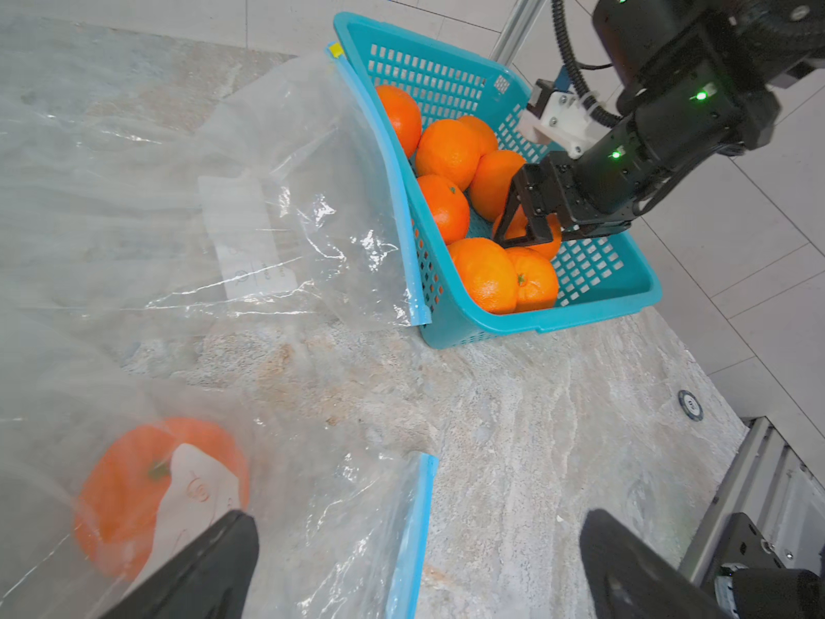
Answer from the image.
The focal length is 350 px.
Prompt: I need the approach-axis distance from the fingertips to the basket at pixel (500,321).
Response: 152 millimetres

Prompt: How far to the side of the end effector does the basket at pixel (500,321) lie?
Response: right by 54 millimetres

